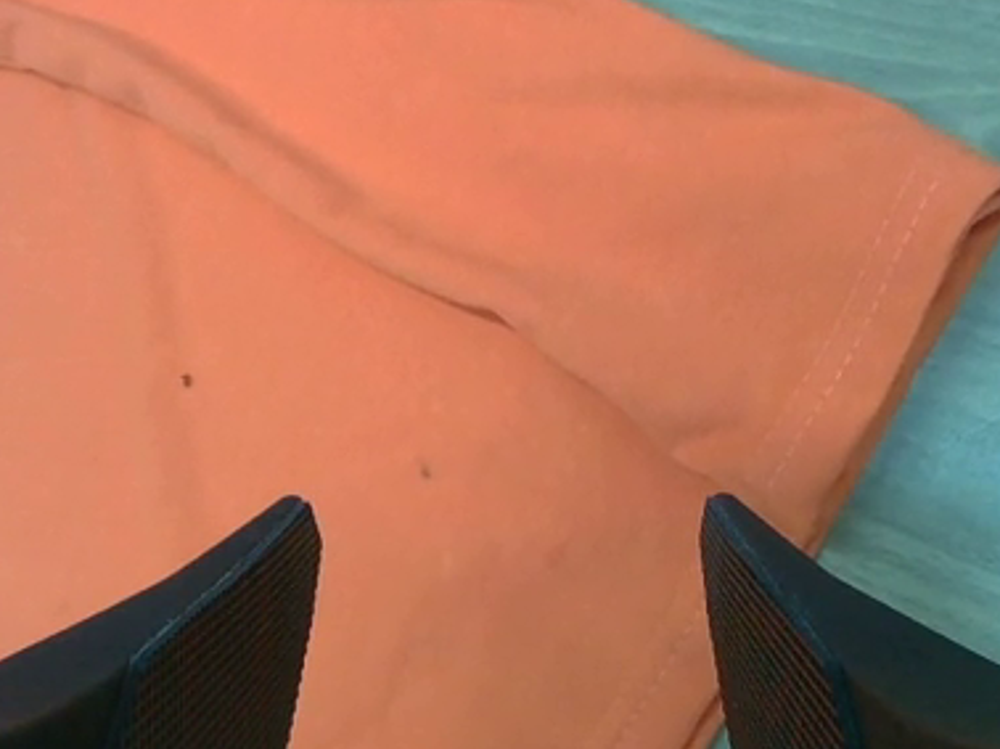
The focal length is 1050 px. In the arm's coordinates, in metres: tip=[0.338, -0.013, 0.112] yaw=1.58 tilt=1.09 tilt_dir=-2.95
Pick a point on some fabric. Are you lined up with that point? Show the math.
Fabric: pixel (152, 191)
Going straight down, the gripper lands at: (662, 544)
Gap right in the picture ~ -0.148 m
Gap up in the picture ~ 0.105 m
Picture right, in the arm's axes = (cos(yaw), sin(yaw)) = (cos(1.58), sin(1.58)) = (-0.009, 1.000)
Picture up, in the arm's axes = (-sin(yaw), cos(yaw)) = (-1.000, -0.009)
Move = gap right * picture right + gap up * picture up = -0.148 * (-0.009, 1.000) + 0.105 * (-1.000, -0.009) = (-0.104, -0.149) m
Goal = tip + move = (0.338, -0.013) + (-0.104, -0.149) = (0.234, -0.162) m
Distance to move = sqrt((-0.104)**2 + (-0.149)**2) = 0.182 m
Lined up (within 0.02 m)? 0.182 >= 0.02, so no
